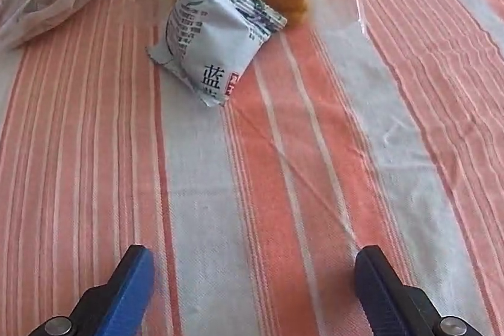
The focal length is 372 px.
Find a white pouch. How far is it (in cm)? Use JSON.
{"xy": [216, 28], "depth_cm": 14.4}
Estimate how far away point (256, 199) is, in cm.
13.6
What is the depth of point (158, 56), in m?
0.17
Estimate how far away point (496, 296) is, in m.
0.11
